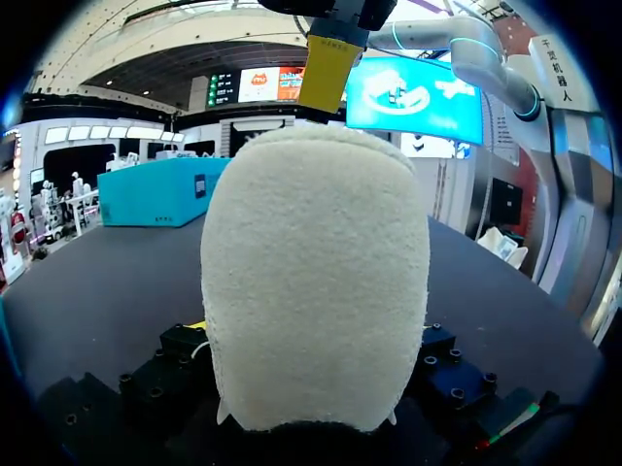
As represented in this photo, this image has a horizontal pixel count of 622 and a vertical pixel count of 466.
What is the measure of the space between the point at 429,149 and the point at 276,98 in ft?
13.257

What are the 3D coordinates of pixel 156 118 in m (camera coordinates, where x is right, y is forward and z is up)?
(-4.839, 4.355, 3.796)

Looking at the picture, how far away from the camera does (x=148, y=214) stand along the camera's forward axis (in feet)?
1.117

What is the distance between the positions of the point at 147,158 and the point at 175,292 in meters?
7.101

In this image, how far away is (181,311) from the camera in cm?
14.7

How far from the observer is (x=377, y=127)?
127.2 cm

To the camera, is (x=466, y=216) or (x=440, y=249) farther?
(x=466, y=216)

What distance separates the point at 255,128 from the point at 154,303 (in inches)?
274.07

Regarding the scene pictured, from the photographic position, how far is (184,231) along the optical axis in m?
0.336

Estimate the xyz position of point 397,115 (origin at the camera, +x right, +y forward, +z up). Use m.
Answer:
(0.630, 1.169, 0.873)

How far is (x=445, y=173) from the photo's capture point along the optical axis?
2.931 m

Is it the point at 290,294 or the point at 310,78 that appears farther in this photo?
the point at 310,78

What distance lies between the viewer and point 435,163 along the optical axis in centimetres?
312.5

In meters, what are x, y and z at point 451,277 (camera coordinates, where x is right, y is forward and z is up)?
(0.190, 0.224, -0.052)

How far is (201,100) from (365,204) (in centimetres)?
727.5

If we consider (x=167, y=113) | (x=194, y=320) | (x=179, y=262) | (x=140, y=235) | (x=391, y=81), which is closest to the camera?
(x=194, y=320)

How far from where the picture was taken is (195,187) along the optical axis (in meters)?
0.406

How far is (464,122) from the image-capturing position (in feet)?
3.044

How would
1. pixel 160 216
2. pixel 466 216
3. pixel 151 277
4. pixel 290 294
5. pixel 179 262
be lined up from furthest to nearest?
pixel 466 216 → pixel 160 216 → pixel 179 262 → pixel 151 277 → pixel 290 294

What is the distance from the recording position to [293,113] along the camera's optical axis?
243.34 inches

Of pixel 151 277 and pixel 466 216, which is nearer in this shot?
pixel 151 277

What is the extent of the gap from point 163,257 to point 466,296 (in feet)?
1.278

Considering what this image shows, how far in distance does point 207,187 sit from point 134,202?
0.195 m
